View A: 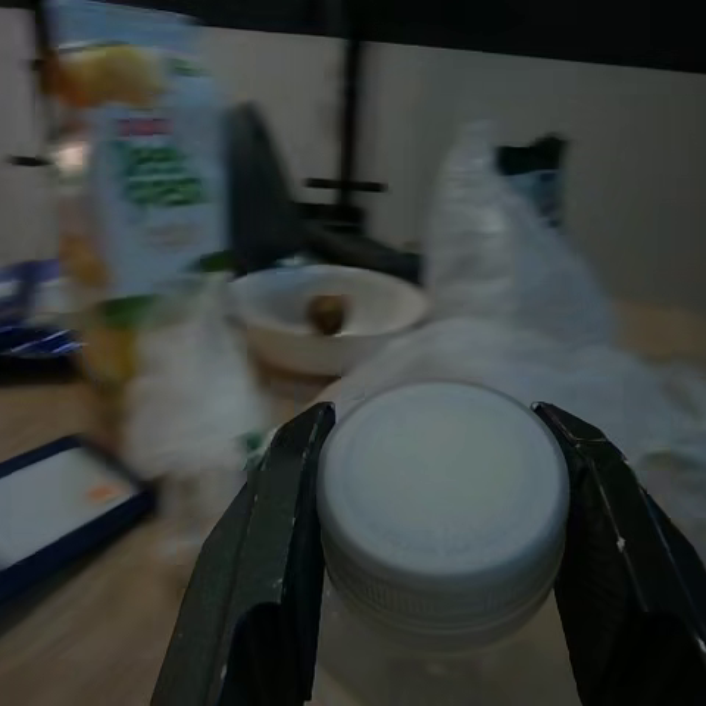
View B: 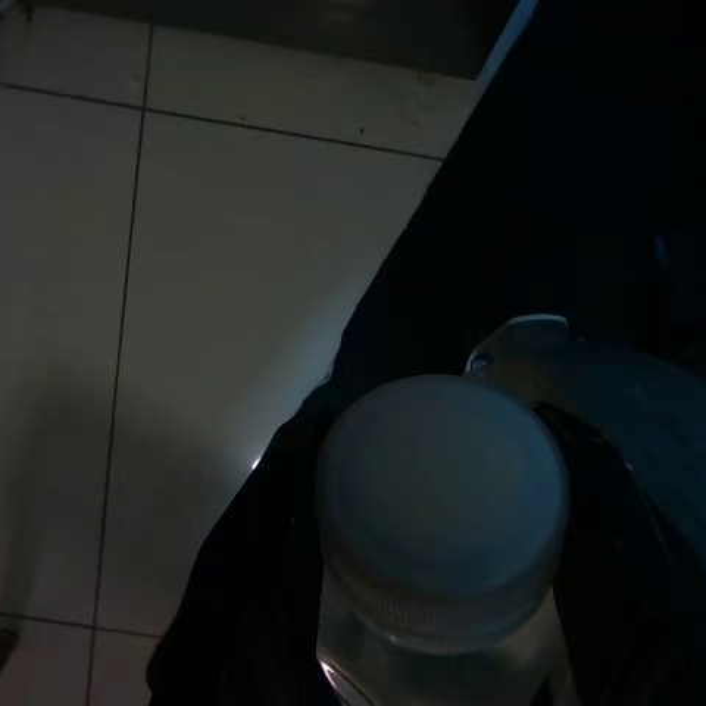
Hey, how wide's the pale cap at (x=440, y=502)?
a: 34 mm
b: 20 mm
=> a: 34 mm
